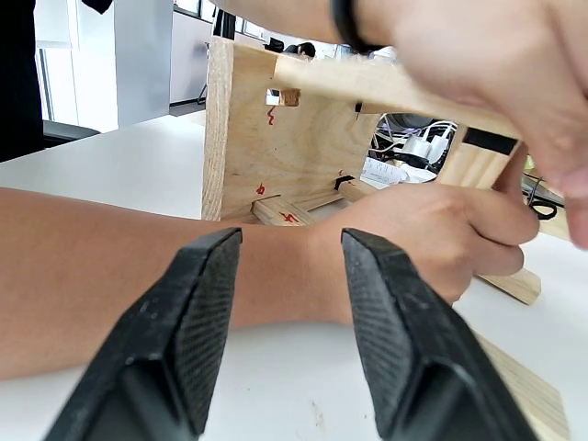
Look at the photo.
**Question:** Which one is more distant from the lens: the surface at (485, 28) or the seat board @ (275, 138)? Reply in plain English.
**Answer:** Of the surface at (485, 28) and the seat board @ (275, 138), the camera is farther from the seat board @ (275, 138).

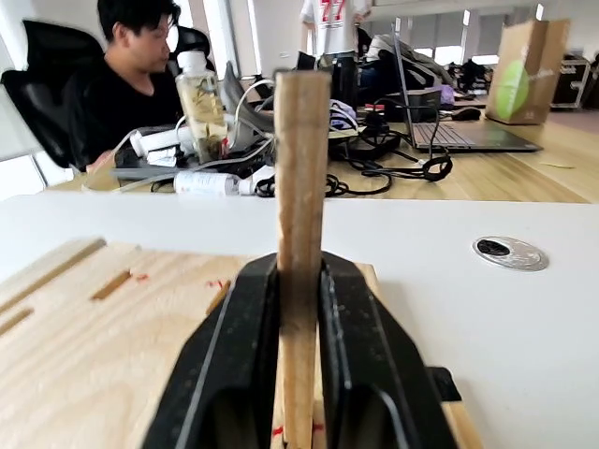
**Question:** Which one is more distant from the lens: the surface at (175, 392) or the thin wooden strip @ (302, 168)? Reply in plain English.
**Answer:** Of the surface at (175, 392) and the thin wooden strip @ (302, 168), the camera is farther from the thin wooden strip @ (302, 168).

